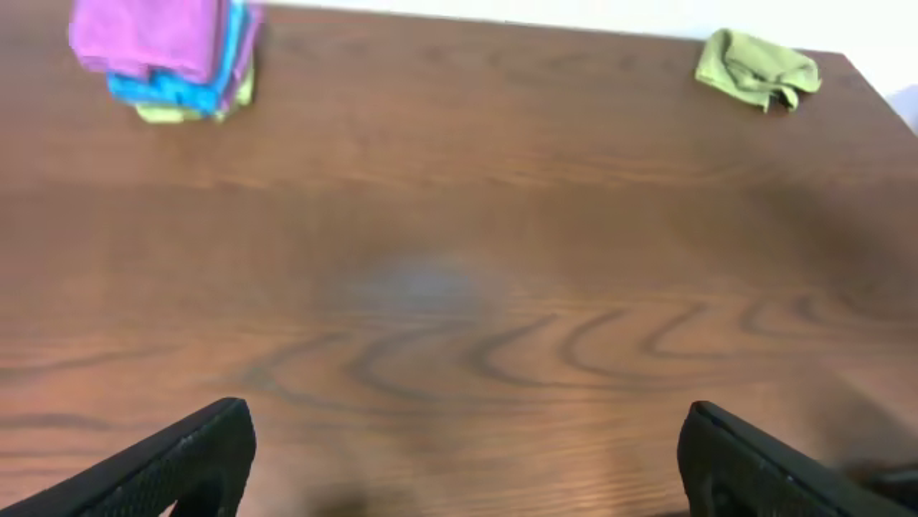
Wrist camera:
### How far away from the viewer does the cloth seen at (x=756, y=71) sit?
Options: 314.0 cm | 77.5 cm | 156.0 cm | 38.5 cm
77.5 cm

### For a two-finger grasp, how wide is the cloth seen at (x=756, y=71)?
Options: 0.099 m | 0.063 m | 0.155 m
0.099 m

